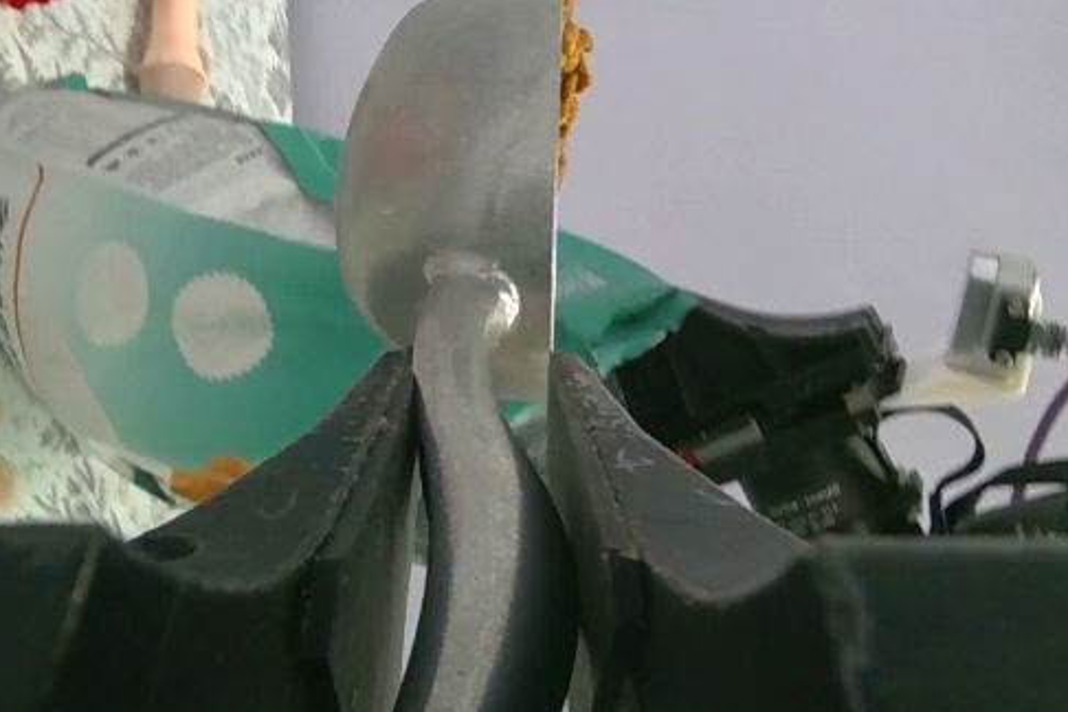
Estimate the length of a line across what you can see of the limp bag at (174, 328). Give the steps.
Real span ≈ 17.4 cm
Edges: (123, 94), (205, 466)
Span in pixels = sqrt((205 - 123)^2 + (466 - 94)^2) = 381 px
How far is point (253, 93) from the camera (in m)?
0.926
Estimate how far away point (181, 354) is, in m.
0.380
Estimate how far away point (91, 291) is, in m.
0.394
